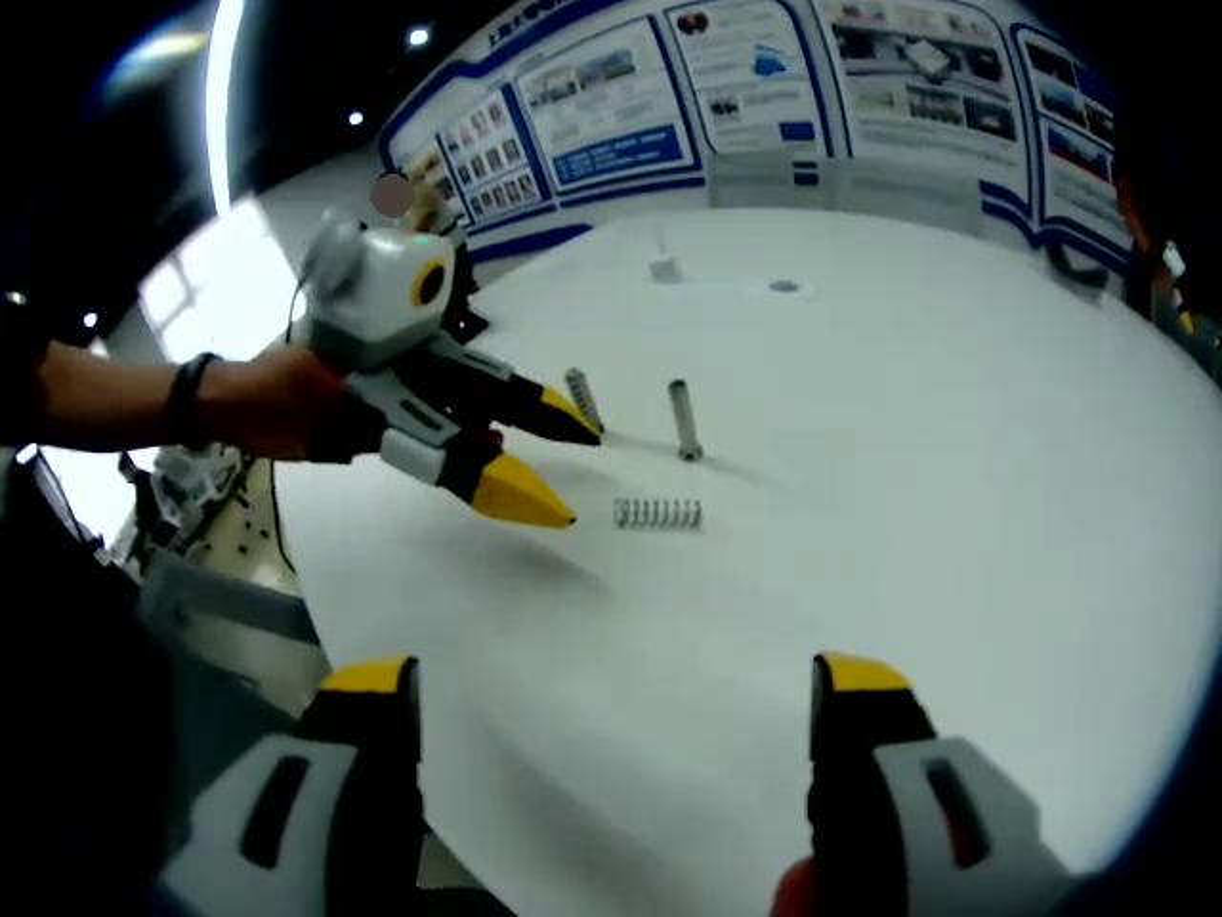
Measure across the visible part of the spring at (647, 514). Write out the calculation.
Real size ≈ 5.3 cm
Endpoints: (613, 514), (701, 514)
Apparent size = 701 - 613 = 88 px
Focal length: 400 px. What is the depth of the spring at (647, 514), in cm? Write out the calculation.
Depth = focal length * real size / apparent size = 400 * 5.3 / 88 = 24.1 cm
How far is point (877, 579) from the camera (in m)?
0.17
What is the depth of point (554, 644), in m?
0.20
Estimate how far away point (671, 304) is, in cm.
46.3
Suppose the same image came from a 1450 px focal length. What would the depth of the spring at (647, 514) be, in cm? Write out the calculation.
Depth = focal length * real size / apparent size = 1450 * 5.3 / 88 = 87.3 cm
